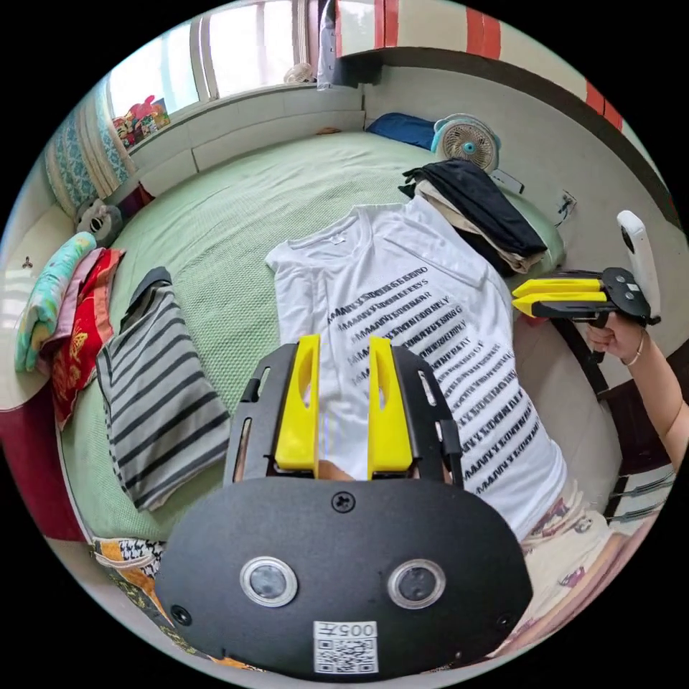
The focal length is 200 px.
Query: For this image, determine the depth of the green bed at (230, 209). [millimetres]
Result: approximately 537 mm
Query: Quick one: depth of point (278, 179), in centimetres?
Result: approximately 64.4 cm
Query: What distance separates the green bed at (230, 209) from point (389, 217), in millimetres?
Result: approximately 546 mm
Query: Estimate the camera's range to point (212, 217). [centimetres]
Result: approximately 52.4 cm
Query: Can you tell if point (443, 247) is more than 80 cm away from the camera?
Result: no
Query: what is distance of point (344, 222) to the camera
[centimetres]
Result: approximately 47.1 cm
